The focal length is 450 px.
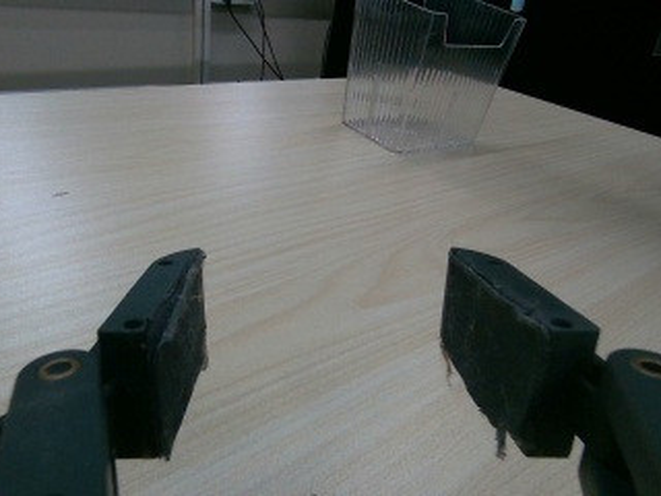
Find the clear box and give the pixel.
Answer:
(424, 71)

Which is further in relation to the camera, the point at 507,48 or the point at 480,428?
the point at 507,48

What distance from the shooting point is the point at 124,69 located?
145.7 cm

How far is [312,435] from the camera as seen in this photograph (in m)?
0.146

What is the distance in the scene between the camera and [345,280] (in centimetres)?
22.0

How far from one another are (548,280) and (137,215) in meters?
0.225

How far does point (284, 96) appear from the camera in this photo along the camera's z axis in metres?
0.471

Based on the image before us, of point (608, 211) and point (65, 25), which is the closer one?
point (608, 211)

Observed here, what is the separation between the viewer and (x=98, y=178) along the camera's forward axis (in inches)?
10.30

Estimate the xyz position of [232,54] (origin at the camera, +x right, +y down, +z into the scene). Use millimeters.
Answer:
(-369, -724, 1648)

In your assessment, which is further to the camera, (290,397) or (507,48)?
(507,48)

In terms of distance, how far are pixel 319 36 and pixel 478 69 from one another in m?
1.635

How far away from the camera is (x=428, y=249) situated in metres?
0.258

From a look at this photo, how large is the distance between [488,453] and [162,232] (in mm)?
175

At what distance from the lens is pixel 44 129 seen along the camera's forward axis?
0.311 metres

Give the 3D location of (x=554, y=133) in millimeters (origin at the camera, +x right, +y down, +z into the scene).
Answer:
(244, -126, 515)

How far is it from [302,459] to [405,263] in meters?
0.128

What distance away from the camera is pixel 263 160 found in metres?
0.323
